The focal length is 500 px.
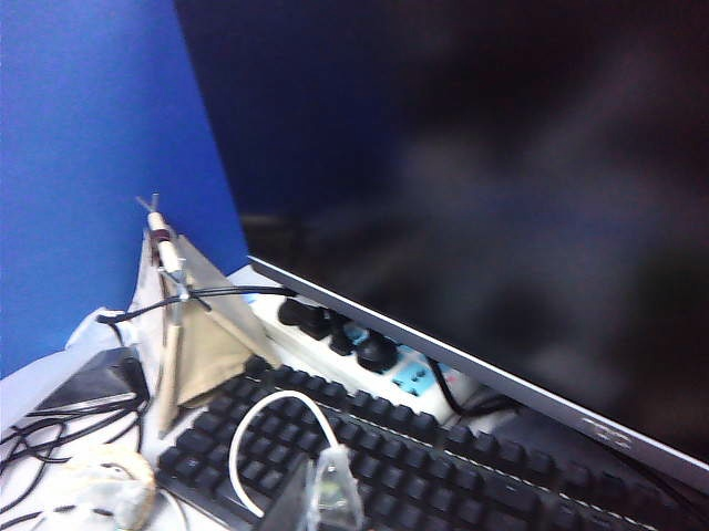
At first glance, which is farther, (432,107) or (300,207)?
(300,207)

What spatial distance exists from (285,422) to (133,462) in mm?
121

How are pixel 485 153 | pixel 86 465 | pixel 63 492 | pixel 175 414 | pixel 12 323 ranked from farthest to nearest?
pixel 12 323
pixel 175 414
pixel 86 465
pixel 63 492
pixel 485 153

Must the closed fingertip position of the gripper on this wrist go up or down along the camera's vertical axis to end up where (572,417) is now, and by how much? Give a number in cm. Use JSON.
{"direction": "down", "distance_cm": 3.9}

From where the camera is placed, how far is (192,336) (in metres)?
0.45

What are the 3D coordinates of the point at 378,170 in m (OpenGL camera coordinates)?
(0.009, 0.050, -0.272)

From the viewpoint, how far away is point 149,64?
56.3 cm

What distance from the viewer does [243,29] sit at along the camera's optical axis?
300 millimetres

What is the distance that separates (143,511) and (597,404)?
1.086 feet

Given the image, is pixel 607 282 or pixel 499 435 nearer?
pixel 607 282

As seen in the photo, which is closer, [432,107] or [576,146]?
[576,146]

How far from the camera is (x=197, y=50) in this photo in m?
0.35

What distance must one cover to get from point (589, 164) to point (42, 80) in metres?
0.52

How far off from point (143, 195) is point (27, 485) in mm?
319

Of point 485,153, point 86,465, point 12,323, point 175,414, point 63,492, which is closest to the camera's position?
point 485,153

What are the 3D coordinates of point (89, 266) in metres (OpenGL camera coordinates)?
(-0.308, -0.002, -0.574)

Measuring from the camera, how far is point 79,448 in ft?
1.57

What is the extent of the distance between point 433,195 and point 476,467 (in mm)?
200

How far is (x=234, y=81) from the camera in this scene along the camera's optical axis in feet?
1.09

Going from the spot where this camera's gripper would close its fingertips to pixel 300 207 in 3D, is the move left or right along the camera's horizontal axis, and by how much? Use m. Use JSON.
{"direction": "left", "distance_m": 0.032}

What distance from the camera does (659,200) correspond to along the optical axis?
17.5cm

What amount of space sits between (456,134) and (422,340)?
0.455ft

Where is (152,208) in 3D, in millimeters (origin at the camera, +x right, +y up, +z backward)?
(-240, 64, -582)

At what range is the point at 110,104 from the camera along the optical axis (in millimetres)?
546

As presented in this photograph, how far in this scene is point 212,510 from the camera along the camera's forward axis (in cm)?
37.9

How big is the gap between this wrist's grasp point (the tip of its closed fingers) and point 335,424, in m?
0.31

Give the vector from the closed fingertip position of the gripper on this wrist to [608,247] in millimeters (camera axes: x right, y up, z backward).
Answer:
(105, 44, -101)
